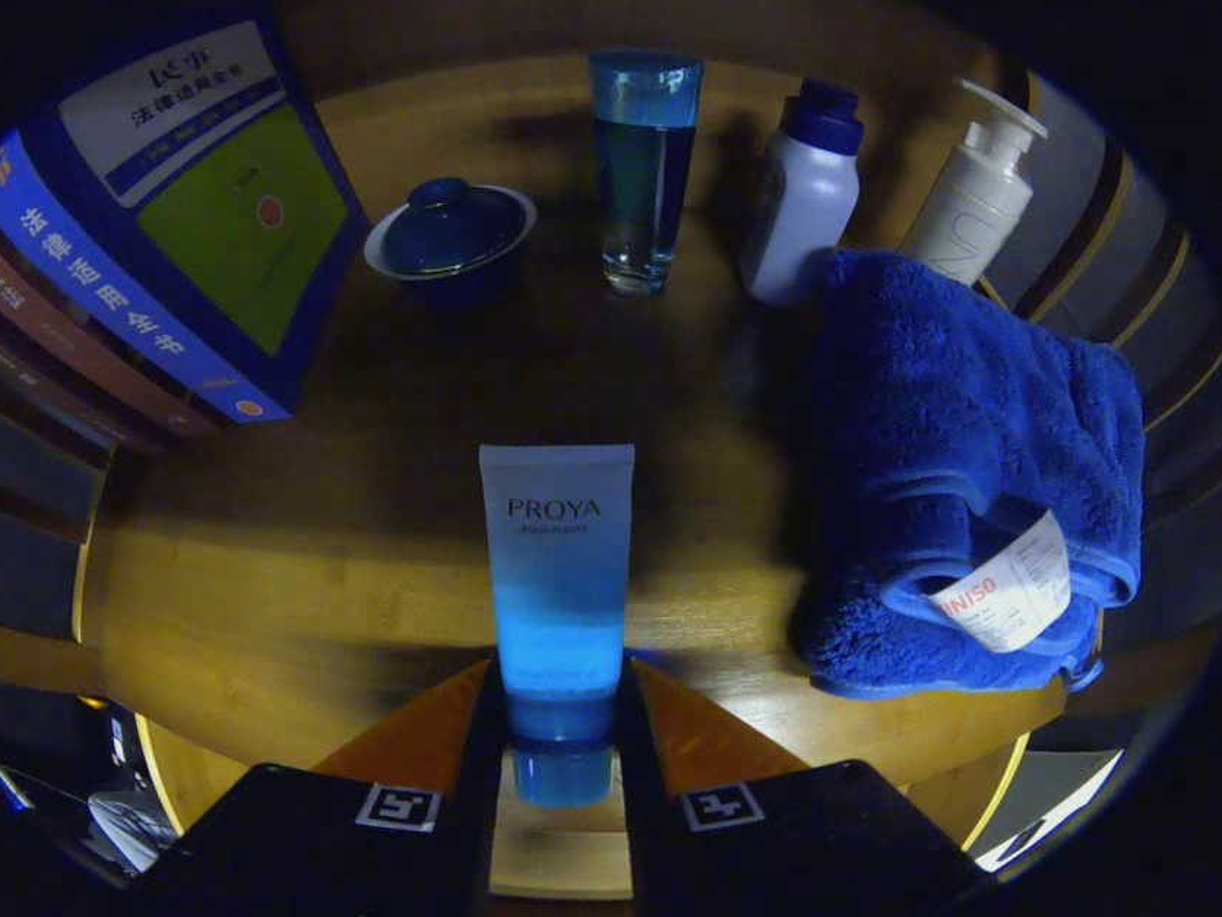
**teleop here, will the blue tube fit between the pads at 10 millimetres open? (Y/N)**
N

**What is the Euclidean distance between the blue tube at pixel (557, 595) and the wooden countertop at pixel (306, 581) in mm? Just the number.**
114

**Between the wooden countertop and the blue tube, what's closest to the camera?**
blue tube

